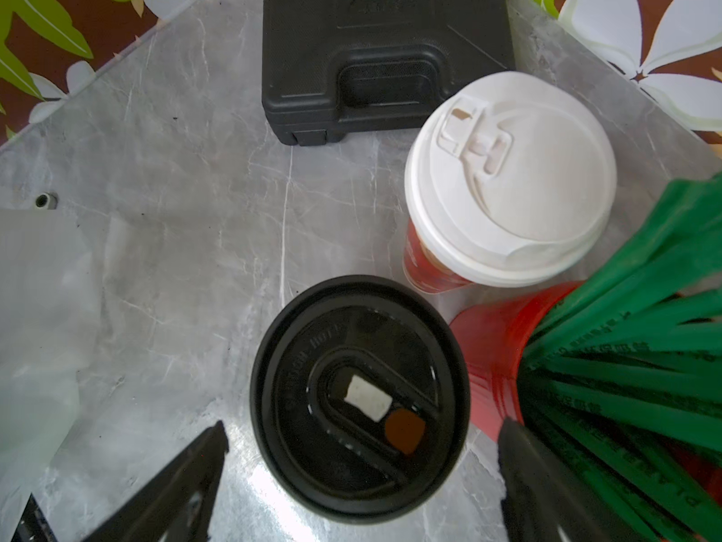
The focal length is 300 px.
To aim directly at the white lid at [510, 178], the end effector must shift, in its own camera frame, up.
The side-to-side move that centers the gripper on the white lid at [510, 178] is 0.064 meters to the right.
The black lid at [360, 399] is located 0.019 meters from the end effector's fingertips.
The forward distance from the fingertips along the gripper's pointing direction to the white lid at [510, 178] is 0.068 meters.
